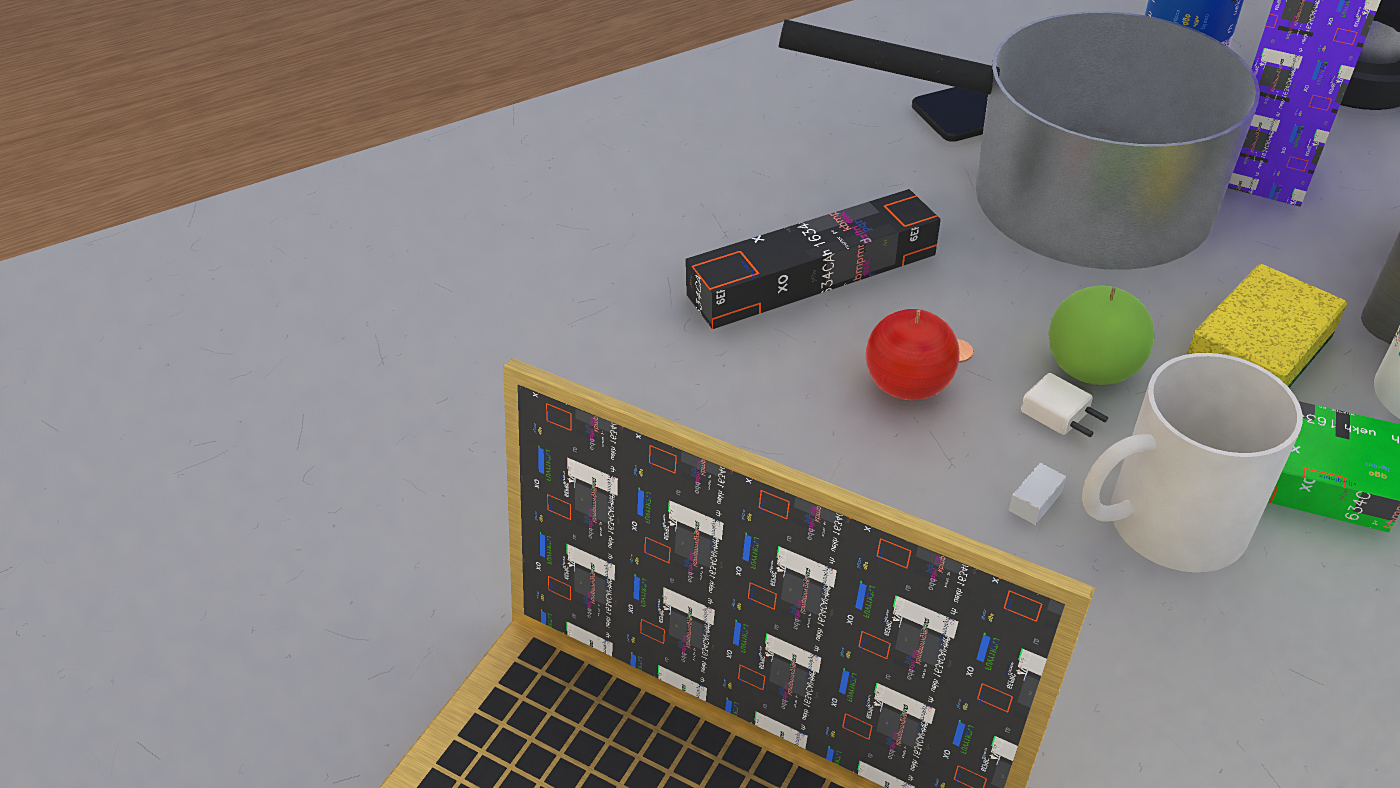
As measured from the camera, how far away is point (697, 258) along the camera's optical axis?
951 mm

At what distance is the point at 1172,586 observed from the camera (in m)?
0.775

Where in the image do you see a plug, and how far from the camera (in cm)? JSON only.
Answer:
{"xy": [1059, 405], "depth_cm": 86.2}

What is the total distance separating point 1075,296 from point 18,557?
2.345ft

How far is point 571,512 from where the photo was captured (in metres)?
0.673

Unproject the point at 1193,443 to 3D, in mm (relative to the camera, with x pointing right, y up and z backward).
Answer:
(278, -28, -717)

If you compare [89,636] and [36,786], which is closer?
[36,786]

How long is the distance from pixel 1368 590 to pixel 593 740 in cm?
47.5

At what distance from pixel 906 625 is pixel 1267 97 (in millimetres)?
639

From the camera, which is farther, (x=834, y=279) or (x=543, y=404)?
(x=834, y=279)

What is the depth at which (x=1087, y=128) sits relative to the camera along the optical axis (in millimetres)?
1124

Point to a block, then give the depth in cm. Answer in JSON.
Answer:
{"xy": [1037, 493], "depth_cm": 80.8}

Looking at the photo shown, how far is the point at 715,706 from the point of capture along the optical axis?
697 millimetres

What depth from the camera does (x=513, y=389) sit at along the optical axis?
0.647 m

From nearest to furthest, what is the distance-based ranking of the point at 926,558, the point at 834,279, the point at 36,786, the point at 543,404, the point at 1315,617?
1. the point at 926,558
2. the point at 543,404
3. the point at 36,786
4. the point at 1315,617
5. the point at 834,279

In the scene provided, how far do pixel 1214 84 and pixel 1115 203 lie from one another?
17.2 cm

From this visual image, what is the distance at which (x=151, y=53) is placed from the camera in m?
2.784

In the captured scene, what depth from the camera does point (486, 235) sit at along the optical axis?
1035 mm

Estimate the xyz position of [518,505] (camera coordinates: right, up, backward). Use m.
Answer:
(-0.099, -0.061, -0.693)
